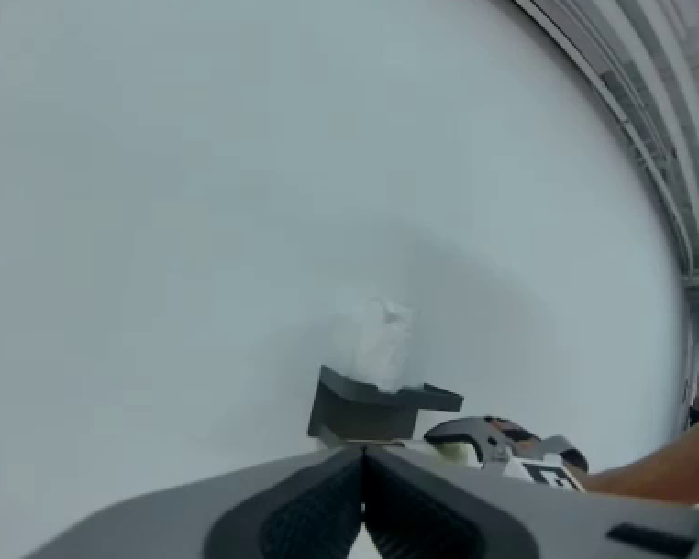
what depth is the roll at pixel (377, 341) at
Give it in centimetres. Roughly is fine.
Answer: It's about 30 cm away.
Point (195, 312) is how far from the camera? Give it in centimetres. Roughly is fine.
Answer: Somewhere near 29 cm.
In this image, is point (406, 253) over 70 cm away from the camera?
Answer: Nope
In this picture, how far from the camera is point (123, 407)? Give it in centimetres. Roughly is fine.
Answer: Roughly 24 cm from the viewpoint.
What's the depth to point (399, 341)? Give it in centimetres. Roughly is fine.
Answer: Roughly 30 cm.
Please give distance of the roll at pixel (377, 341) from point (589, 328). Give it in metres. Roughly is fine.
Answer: approx 0.73 m
